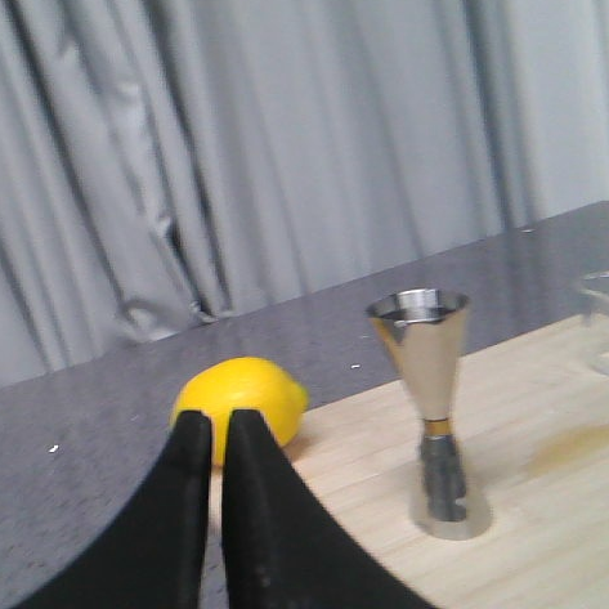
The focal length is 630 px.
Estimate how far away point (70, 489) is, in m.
0.462
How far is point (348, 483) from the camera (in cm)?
37.1
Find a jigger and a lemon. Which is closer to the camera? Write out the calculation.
Jigger: pixel (417, 322), depth ≈ 28.4 cm
Lemon: pixel (246, 383), depth ≈ 39.3 cm
Depths: 28.4 < 39.3
Closer to the camera: jigger
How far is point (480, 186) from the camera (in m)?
0.915
